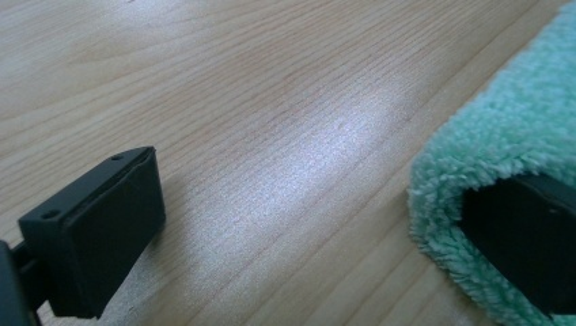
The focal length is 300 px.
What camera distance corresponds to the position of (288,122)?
0.11 m

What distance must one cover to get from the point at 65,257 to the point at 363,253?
75 mm

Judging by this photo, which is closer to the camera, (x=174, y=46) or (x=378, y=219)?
(x=378, y=219)

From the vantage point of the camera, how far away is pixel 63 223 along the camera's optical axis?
54 mm

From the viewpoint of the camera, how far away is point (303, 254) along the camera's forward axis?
0.299 ft

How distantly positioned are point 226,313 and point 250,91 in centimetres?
7.7

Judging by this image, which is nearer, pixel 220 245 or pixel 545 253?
pixel 545 253

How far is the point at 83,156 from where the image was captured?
0.334ft

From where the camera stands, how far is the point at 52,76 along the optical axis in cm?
11.5

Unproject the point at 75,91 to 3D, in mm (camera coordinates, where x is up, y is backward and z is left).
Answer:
(27, -112, 82)

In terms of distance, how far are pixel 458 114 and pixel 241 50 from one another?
85 millimetres

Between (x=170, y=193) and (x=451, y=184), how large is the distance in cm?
8.5

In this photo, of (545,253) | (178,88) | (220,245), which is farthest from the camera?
(178,88)

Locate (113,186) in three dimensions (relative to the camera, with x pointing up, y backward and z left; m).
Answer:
(-0.005, -0.066, 0.039)

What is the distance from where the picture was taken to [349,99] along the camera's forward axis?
0.373ft

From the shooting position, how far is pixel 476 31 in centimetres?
13.0

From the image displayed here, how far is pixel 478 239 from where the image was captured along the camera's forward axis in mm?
76
